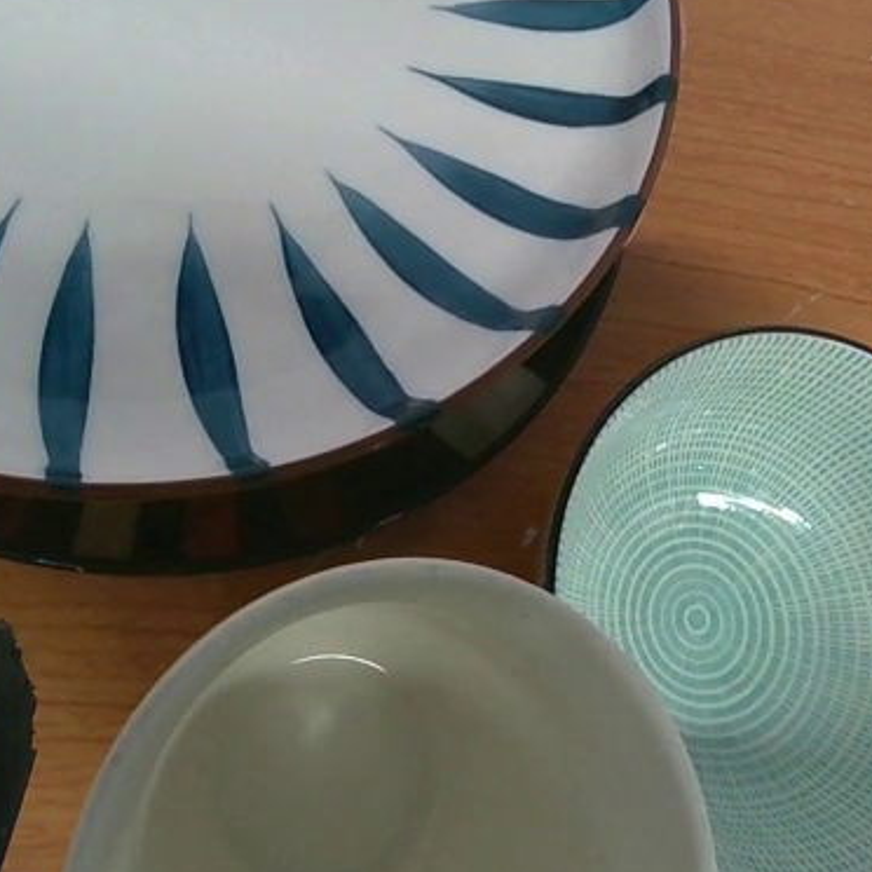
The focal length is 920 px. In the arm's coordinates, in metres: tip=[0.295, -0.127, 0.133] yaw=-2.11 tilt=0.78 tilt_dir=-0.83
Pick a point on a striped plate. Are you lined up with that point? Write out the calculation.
Striped plate: pixel (165, 127)
Going straight down, the gripper lands at: (315, 657)
Error right in the image ≈ -0.039 m
Error up in the image ≈ 0.093 m
Image right, in the arm's axes = (cos(yaw), sin(yaw)) = (cos(-2.11), sin(-2.11)) = (-0.513, -0.858)
Image up, in the arm's axes = (-sin(yaw), cos(yaw)) = (0.858, -0.513)
Move = error right × image right + error up × image up = -0.039 × (-0.513, -0.858) + 0.093 × (0.858, -0.513) = (0.100, -0.014) m
Goal = tip + move = (0.295, -0.127) + (0.100, -0.014) = (0.395, -0.141) m
Distance to move = √(0.100² + (-0.014)²) = 0.101 m
Lined up (within 0.02 m)? 0.101 ≥ 0.02, so no
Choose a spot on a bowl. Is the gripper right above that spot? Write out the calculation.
Bowl: pixel (399, 727)
Going straight down, the gripper lands at: (315, 657)
Error right in the image ≈ 0.020 m
Error up in the image ≈ -0.016 m
Image right, in the arm's axes = (cos(yaw), sin(yaw)) = (cos(-2.11), sin(-2.11)) = (-0.513, -0.858)
Image up, in the arm's axes = (-sin(yaw), cos(yaw)) = (0.858, -0.513)
Move = error right × image right + error up × image up = 0.020 × (-0.513, -0.858) + (-0.016) × (0.858, -0.513) = (-0.024, -0.009) m
Goal = tip + move = (0.295, -0.127) + (-0.024, -0.009) = (0.271, -0.136) m
Distance to move = √((-0.024)² + (-0.009)²) = 0.026 m
Lined up (within 0.02 m)? 0.026 ≥ 0.02, so no
